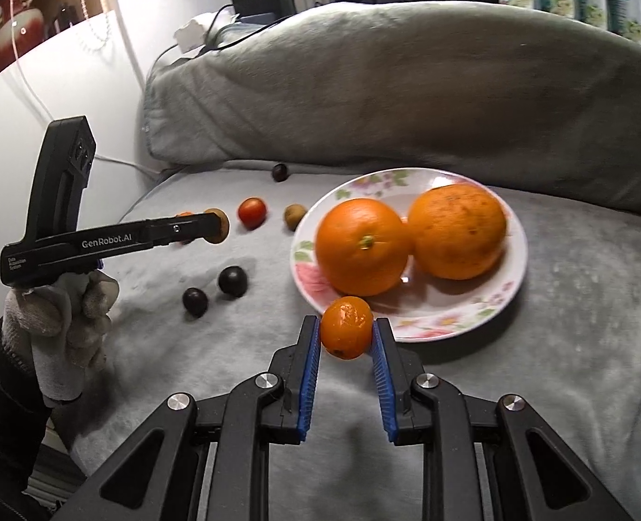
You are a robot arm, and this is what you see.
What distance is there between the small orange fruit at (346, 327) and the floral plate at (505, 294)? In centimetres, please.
about 10.9 centimeters
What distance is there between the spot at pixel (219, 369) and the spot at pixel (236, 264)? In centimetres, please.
about 11.1 centimeters
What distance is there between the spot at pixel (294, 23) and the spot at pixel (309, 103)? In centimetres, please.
about 10.0 centimeters
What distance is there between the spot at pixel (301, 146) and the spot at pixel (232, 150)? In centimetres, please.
about 13.7 centimeters
